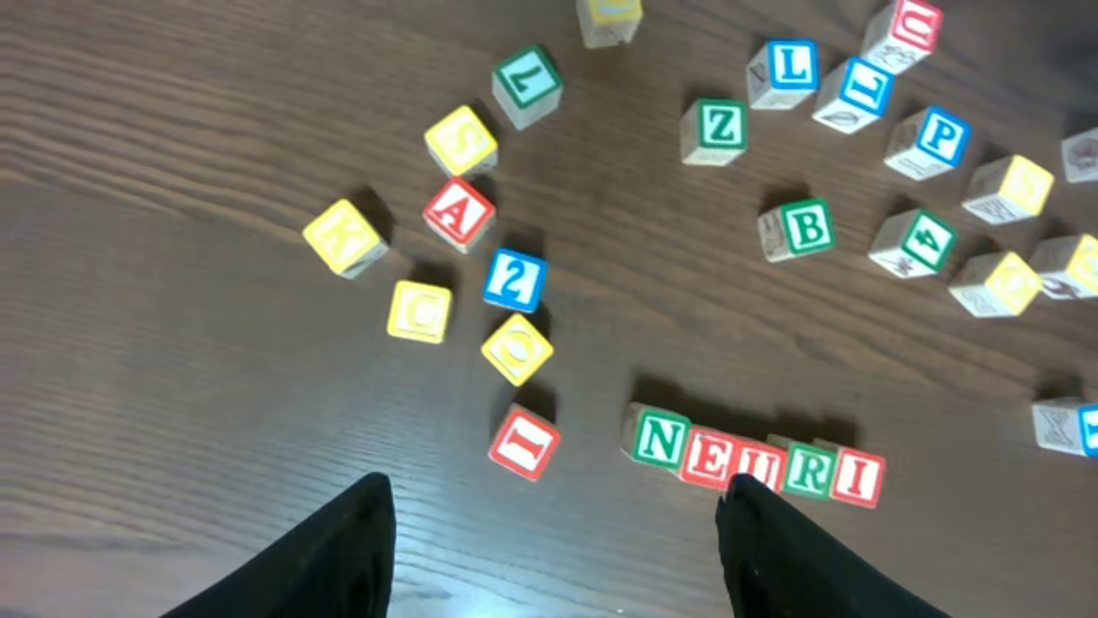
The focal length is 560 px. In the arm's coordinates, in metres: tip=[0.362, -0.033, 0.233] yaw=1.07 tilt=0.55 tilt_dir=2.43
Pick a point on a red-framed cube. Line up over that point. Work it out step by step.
Red-framed cube: pixel (527, 436)
Spot straight below the gripper: (498, 397)
Error right in the image ≈ 0.015 m
Error up in the image ≈ -0.019 m
Image right, in the arm's axes = (cos(yaw), sin(yaw)) = (cos(1.07), sin(1.07)) = (0.480, 0.877)
Image up, in the arm's axes = (-sin(yaw), cos(yaw)) = (-0.877, 0.480)
Move = error right · image right + error up · image up = 0.015 · (0.480, 0.877) + (-0.019) · (-0.877, 0.480) = (0.024, 0.004) m
New position = tip + move = (0.362, -0.033) + (0.024, 0.004) = (0.386, -0.029) m
Length of the move = √(0.024² + 0.004²) = 0.024 m
Lined up already (within 0.02 m)? 0.024 ≥ 0.02, so no
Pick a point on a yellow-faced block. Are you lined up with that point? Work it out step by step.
Yellow-faced block: pixel (517, 349)
Spot straight below the gripper: (498, 397)
Error right in the image ≈ 0.008 m
Error up in the image ≈ 0.029 m
Image right, in the arm's axes = (cos(yaw), sin(yaw)) = (cos(1.07), sin(1.07)) = (0.480, 0.877)
Image up, in the arm's axes = (-sin(yaw), cos(yaw)) = (-0.877, 0.480)
Move = error right · image right + error up · image up = 0.008 · (0.480, 0.877) + 0.029 · (-0.877, 0.480) = (-0.022, 0.021) m
New position = tip + move = (0.362, -0.033) + (-0.022, 0.021) = (0.340, -0.012) m
Length of the move = √((-0.022)² + 0.021²) = 0.030 m
Lined up (within 0.02 m)? 0.030 ≥ 0.02, so no
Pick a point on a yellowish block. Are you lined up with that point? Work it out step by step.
Yellowish block: pixel (464, 146)
Spot straight below the gripper: (498, 397)
Error right in the image ≈ -0.023 m
Error up in the image ≈ 0.140 m
Image right, in the arm's axes = (cos(yaw), sin(yaw)) = (cos(1.07), sin(1.07)) = (0.480, 0.877)
Image up, in the arm's axes = (-sin(yaw), cos(yaw)) = (-0.877, 0.480)
Move = error right · image right + error up · image up = -0.023 · (0.480, 0.877) + 0.140 · (-0.877, 0.480) = (-0.134, 0.047) m
New position = tip + move = (0.362, -0.033) + (-0.134, 0.047) = (0.228, 0.014) m
Length of the move = √((-0.134)² + 0.047²) = 0.142 m
Lined up (within 0.02 m)? 0.142 ≥ 0.02, so no
